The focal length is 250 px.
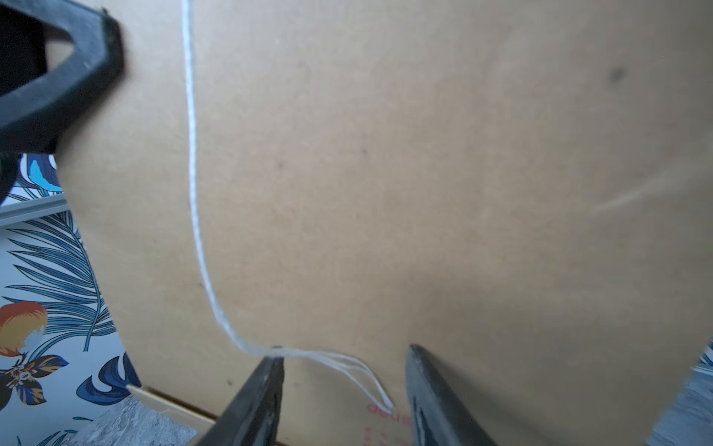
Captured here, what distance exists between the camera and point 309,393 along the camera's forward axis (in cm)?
12.6

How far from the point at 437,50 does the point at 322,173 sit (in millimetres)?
46

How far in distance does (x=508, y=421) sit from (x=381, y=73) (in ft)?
0.403

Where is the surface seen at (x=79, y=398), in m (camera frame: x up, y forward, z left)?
(-0.345, 0.510, 0.545)

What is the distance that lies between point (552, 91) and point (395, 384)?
0.354ft

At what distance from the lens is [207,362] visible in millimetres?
143

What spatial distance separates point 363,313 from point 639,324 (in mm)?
82

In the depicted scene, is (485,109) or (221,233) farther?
(221,233)

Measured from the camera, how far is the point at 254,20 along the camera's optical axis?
0.077 m

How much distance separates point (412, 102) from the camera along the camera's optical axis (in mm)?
70

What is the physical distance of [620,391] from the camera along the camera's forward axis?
3.05 inches

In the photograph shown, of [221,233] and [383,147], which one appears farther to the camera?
[221,233]

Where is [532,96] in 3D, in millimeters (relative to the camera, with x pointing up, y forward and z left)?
(28, 61, -46)

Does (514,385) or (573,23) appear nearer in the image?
(573,23)

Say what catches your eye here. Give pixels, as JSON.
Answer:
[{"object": "string", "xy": [191, 154]}]

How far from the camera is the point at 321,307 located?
0.345ft

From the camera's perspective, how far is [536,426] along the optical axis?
3.58 inches

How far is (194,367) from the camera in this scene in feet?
0.494
